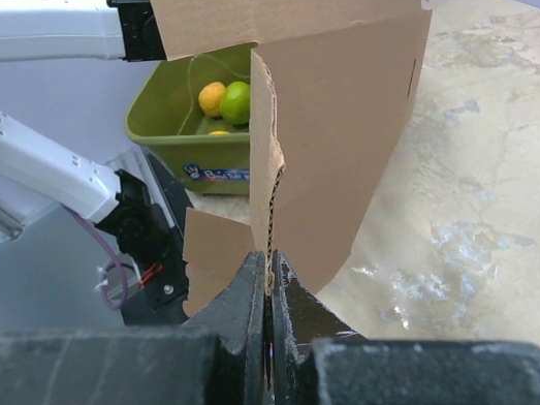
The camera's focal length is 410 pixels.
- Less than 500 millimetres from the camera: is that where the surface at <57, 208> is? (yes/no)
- no
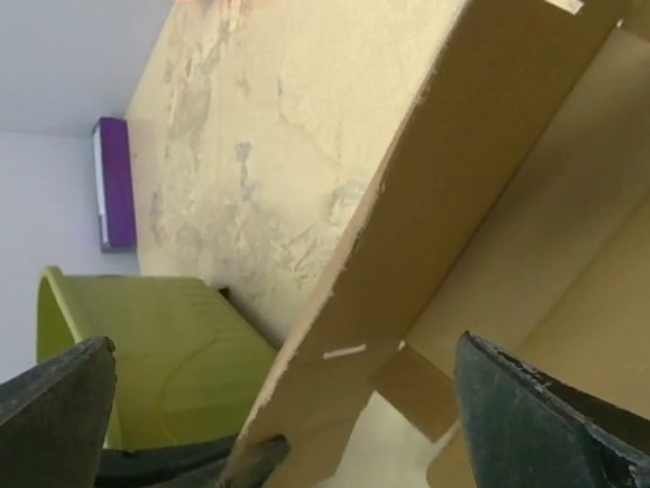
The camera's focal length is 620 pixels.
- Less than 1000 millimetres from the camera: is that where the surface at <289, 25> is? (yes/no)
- yes
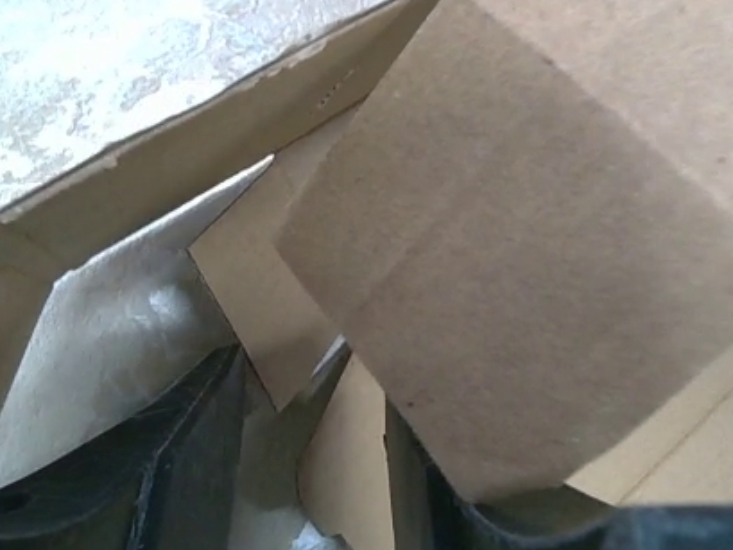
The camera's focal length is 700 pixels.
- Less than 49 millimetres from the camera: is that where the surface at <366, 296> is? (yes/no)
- no
